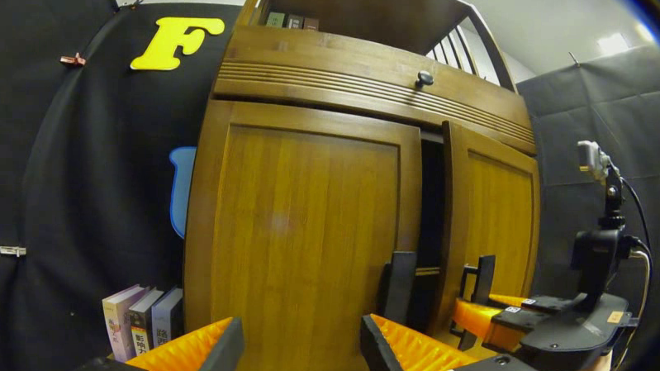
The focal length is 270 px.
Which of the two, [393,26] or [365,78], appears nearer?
[365,78]

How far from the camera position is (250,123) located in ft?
0.967

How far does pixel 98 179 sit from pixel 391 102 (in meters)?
0.803

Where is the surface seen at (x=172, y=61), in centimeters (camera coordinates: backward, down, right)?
(-67.8, -48.3, -51.1)

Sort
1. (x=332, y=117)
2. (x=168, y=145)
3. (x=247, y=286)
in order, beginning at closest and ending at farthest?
(x=247, y=286) → (x=332, y=117) → (x=168, y=145)

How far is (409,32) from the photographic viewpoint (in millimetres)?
735

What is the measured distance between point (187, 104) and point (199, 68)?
0.156 meters

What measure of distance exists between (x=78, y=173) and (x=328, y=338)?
2.769 feet

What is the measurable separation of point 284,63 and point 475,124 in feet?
1.023

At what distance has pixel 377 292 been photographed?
30.8 cm

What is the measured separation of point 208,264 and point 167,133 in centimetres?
60.1

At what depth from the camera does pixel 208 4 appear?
29.88 inches

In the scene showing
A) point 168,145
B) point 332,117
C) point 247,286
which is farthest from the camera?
point 168,145

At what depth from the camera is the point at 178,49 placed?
691mm

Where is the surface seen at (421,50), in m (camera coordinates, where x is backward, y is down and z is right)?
(-0.827, -0.567, 0.355)

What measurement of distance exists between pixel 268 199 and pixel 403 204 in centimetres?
16.9

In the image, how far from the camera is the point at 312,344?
11.01 inches

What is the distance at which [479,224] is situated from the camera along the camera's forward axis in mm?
273

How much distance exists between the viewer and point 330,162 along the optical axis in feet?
1.040

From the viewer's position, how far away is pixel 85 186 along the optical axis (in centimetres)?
53.9

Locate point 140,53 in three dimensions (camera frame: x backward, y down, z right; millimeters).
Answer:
(-635, -543, -642)

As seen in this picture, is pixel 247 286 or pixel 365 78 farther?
pixel 365 78
